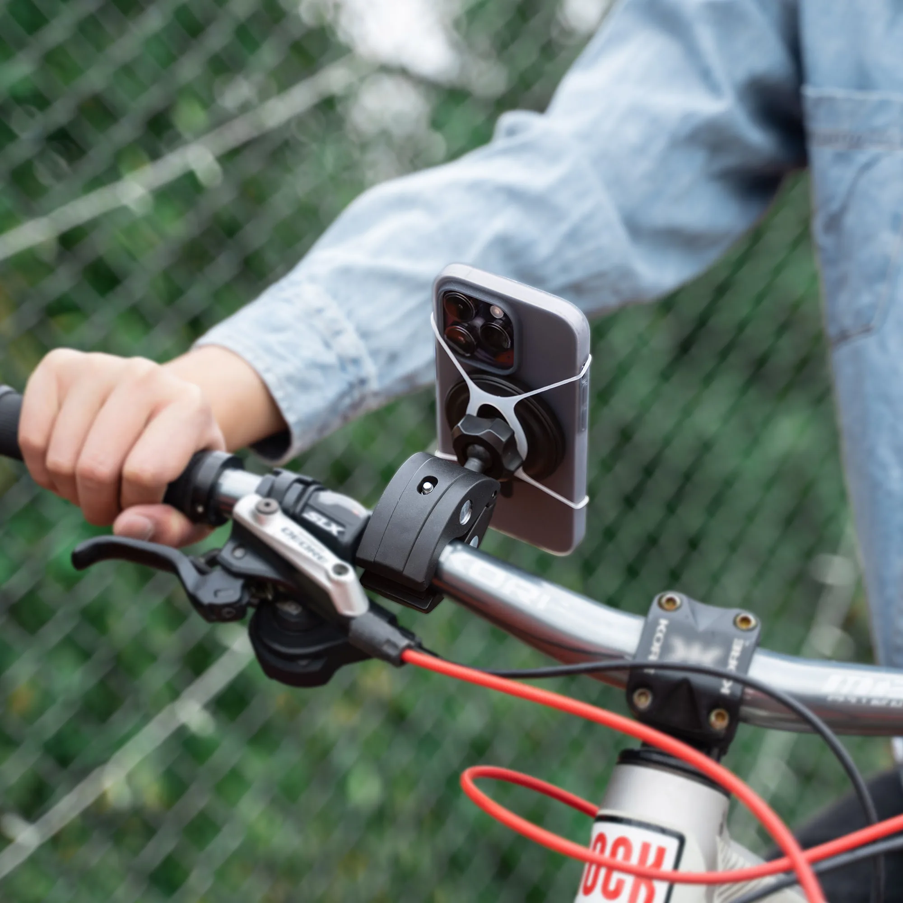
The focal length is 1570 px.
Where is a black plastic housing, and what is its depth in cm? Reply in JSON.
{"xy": [422, 525], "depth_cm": 71.6}
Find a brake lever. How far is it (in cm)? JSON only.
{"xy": [191, 576], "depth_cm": 77.6}
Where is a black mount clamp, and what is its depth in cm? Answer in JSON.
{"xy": [688, 690], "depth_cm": 70.3}
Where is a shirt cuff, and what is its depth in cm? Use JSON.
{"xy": [300, 362], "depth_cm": 93.6}
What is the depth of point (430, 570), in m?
0.714
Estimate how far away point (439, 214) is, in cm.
97.9
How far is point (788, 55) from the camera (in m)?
1.075
